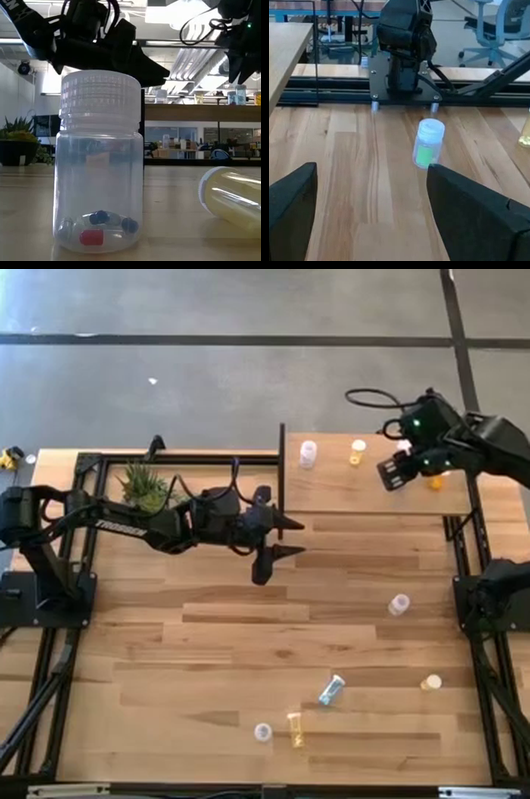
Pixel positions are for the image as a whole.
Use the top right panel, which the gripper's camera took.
Q1. distance camera the green-filled bottle at (x=427, y=142)
A) 0.352 m B) 0.080 m C) 0.739 m D) 0.167 m
A1. A

Q2. distance camera pixel (x=526, y=11)
A) 2.508 m B) 1.454 m
A2. A

Q3. distance camera pixel (x=448, y=83)
A) 0.255 m B) 0.520 m
A3. B

Q4. distance camera pixel (x=371, y=7)
A) 1.279 m B) 0.800 m C) 2.045 m
A4. A

Q5. distance camera pixel (x=464, y=127)
A) 0.290 m B) 0.112 m C) 0.181 m D) 0.466 m
A5. D

Q6. distance camera pixel (x=316, y=134)
A) 0.408 m B) 1.278 m C) 2.263 m D) 0.722 m
A6. A

